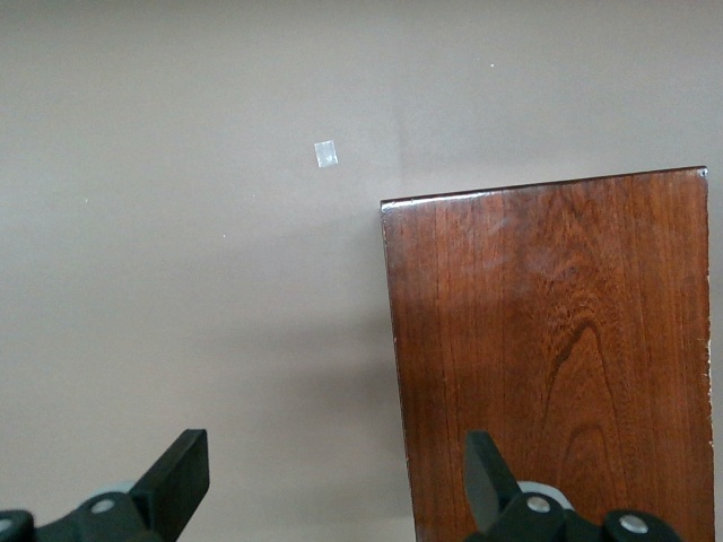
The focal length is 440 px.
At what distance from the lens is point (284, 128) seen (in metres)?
0.540

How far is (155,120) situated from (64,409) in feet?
1.333

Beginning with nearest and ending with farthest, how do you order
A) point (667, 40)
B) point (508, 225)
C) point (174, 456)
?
point (174, 456) < point (508, 225) < point (667, 40)

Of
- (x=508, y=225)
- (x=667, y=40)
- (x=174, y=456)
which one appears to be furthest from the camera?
(x=667, y=40)

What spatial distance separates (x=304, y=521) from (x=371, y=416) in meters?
0.180

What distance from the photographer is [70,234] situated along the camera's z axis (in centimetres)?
56.1

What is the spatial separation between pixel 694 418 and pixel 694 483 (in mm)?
58

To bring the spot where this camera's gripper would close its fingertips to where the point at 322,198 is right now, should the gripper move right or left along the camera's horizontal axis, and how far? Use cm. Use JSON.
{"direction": "left", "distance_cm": 4.3}

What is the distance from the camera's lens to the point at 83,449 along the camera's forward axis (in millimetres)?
597

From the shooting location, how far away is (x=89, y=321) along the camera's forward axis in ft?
1.886

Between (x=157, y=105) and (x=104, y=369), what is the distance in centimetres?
35.3

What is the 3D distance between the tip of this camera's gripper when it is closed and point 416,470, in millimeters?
236

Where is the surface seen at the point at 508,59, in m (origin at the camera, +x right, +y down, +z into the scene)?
(0.174, -0.262, 0.526)

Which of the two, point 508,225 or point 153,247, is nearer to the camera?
point 508,225

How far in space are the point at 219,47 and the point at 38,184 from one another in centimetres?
29.0

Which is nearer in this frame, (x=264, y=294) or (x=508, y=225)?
(x=508, y=225)

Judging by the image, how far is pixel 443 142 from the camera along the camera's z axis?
53.9 cm

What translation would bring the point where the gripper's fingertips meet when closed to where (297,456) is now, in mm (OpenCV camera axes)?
(-81, 183, 428)

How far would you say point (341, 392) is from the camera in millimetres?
580

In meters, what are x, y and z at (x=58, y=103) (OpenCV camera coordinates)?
(-0.383, -0.216, 0.542)

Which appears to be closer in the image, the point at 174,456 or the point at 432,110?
the point at 174,456

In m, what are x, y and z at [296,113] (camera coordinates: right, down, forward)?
(-0.084, -0.200, 0.538)

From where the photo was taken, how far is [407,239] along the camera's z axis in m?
0.346

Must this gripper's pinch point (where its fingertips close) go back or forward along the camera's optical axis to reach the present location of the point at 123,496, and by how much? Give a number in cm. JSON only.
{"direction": "back", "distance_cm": 5.5}

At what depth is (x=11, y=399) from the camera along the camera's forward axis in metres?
0.590

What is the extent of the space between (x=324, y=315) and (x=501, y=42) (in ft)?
1.310

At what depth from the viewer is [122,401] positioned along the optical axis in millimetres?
587
